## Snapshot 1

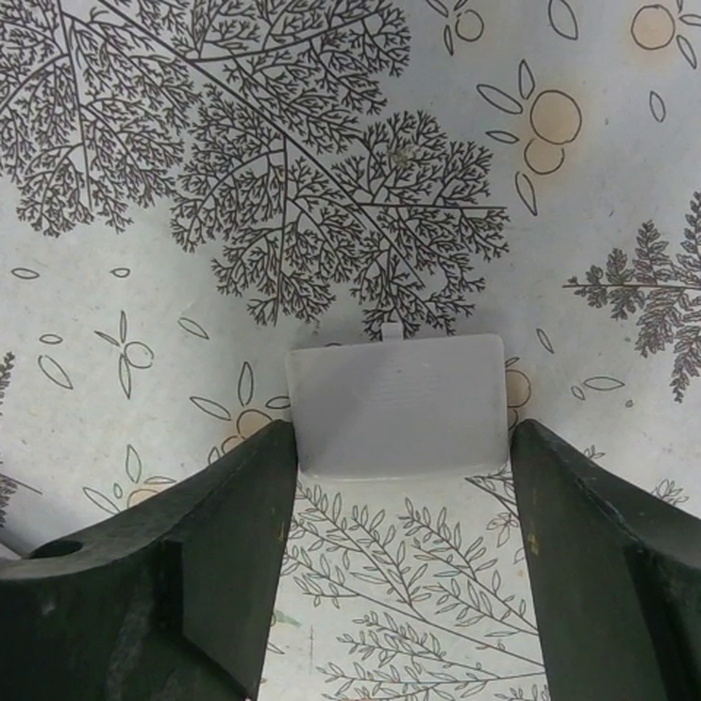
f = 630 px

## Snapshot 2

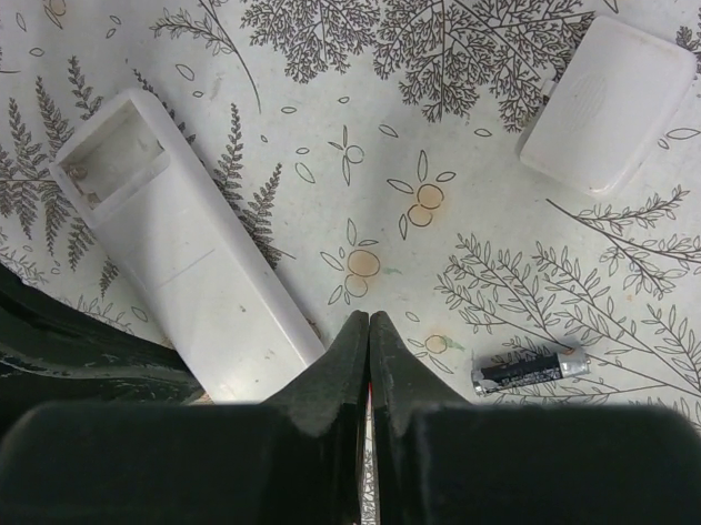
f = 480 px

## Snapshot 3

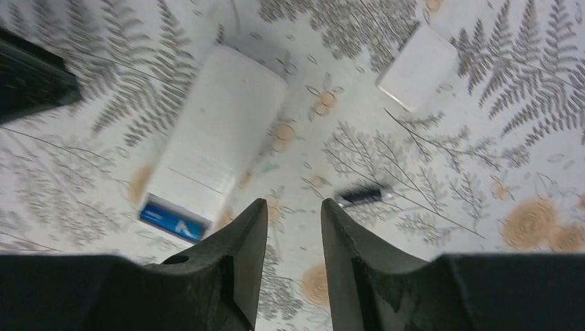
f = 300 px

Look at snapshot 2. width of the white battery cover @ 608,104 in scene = 0.036m
